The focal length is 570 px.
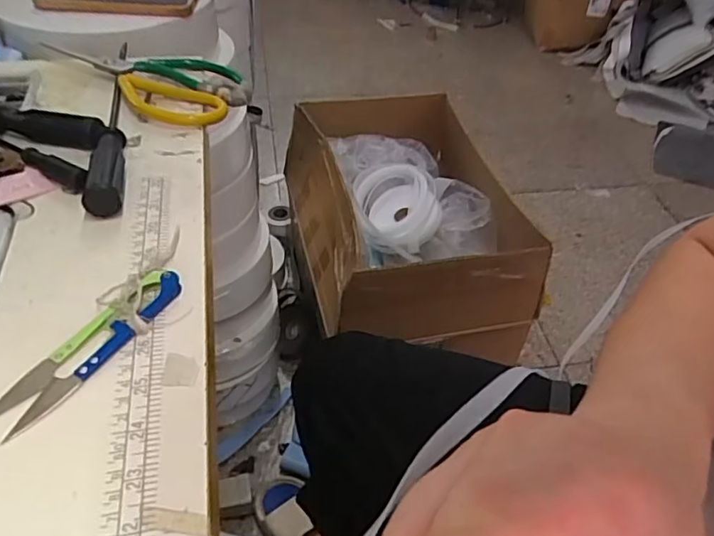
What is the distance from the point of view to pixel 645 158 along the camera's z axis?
1.729 meters

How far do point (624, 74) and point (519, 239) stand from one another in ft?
4.894

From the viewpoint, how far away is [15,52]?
61.1cm

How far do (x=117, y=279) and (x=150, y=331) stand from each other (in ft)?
0.162

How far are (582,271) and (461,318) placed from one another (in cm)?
61.9

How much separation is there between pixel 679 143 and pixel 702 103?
29.6 centimetres

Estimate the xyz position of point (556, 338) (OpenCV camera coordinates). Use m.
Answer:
(0.444, 0.155, 1.228)

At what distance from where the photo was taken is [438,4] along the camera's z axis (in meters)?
2.481

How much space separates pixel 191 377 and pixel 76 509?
0.080m

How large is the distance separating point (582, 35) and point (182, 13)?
76.68 inches

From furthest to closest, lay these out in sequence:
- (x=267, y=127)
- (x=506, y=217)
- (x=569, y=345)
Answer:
1. (x=267, y=127)
2. (x=569, y=345)
3. (x=506, y=217)

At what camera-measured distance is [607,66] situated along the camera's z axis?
83.15 inches

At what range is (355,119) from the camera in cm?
113.3

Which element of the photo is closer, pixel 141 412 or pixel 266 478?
pixel 141 412

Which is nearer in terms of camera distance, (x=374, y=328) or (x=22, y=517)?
(x=22, y=517)

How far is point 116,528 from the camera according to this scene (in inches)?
10.30

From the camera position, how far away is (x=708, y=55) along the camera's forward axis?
1995mm

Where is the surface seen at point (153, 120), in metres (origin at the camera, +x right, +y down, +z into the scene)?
(-0.170, -0.123, 0.485)

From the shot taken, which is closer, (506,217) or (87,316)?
(87,316)

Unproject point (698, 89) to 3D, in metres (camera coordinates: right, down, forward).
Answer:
(1.242, -0.647, 1.976)

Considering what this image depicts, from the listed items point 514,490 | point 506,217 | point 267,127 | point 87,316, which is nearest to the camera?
point 514,490

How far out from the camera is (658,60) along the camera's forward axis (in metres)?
2.076

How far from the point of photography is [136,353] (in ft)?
1.074
